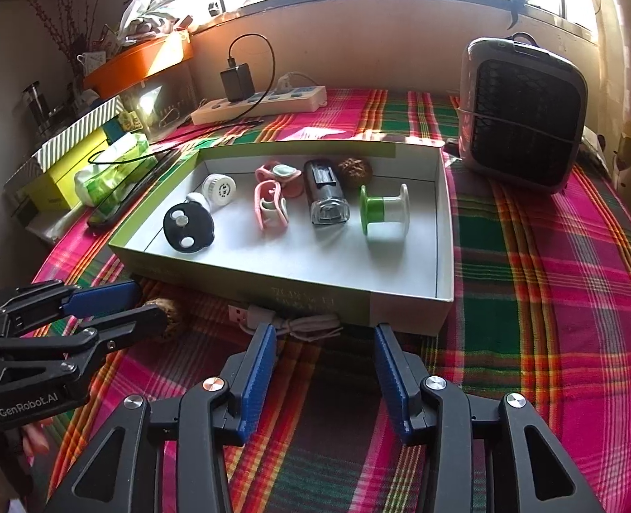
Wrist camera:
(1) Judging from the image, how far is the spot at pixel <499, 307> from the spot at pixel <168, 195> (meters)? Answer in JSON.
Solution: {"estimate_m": 0.282}
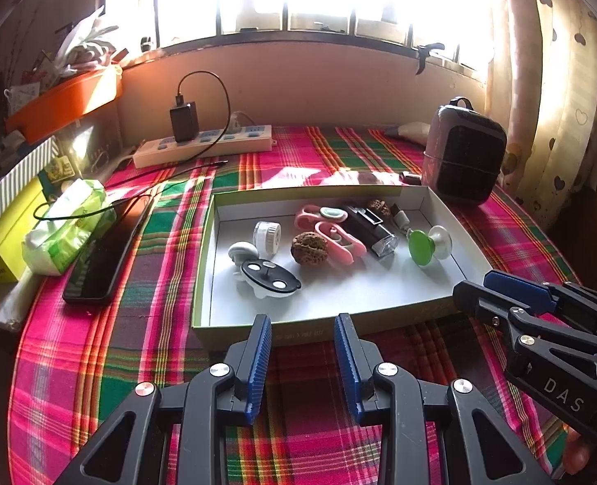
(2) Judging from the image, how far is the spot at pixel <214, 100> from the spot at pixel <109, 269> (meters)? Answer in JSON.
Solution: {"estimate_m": 0.424}
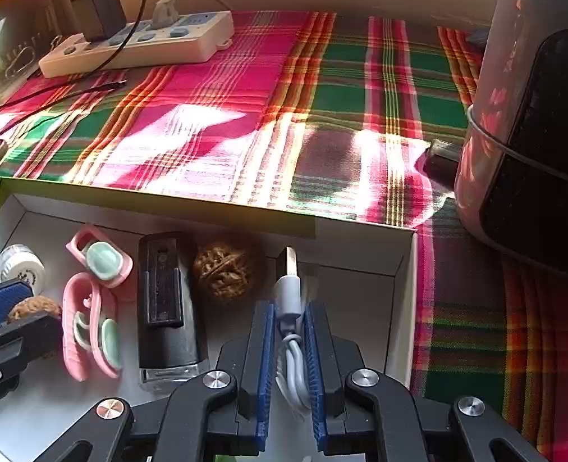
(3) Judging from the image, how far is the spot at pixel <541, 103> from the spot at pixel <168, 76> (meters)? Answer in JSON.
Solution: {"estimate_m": 0.282}
